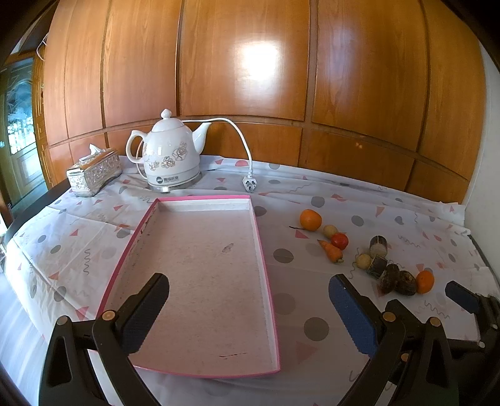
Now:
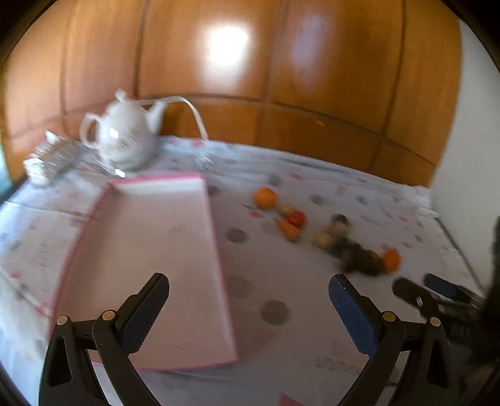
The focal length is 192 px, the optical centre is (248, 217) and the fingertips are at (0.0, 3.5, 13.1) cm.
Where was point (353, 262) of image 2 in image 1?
[390, 282]
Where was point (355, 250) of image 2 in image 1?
[392, 271]
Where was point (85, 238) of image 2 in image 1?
[132, 250]
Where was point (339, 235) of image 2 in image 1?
[377, 256]
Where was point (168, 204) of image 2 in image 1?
[216, 222]
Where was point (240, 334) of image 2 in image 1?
[283, 348]
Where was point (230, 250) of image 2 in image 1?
[277, 269]
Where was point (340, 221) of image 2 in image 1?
[379, 242]
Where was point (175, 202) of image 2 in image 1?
[222, 221]
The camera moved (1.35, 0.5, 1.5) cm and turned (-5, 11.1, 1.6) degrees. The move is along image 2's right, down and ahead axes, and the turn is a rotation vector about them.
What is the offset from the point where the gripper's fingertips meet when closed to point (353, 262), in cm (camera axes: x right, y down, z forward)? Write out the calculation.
Same point in image 1: (390, 282)
Lens distortion: too large to triangulate
Depth by eye ≈ 23.3 cm
Right of the camera ≈ 14.6 cm
Down from the camera ≈ 6.2 cm
Offset = (right, down, depth) - fingertips = (14.6, 6.2, 23.3) - (0.0, 3.5, 13.1) = (14.6, 2.7, 10.2) cm
Between the fingers? no
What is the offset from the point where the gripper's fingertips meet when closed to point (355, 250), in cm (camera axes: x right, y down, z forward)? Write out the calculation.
Same point in image 1: (392, 271)
Lens distortion: too large to triangulate
Depth by eye ≈ 24.0 cm
Right of the camera ≈ 15.3 cm
Down from the camera ≈ 4.7 cm
Offset = (right, down, depth) - fingertips = (15.3, 4.7, 24.0) - (0.0, 3.5, 13.1) = (15.3, 1.2, 10.9) cm
Between the fingers? no
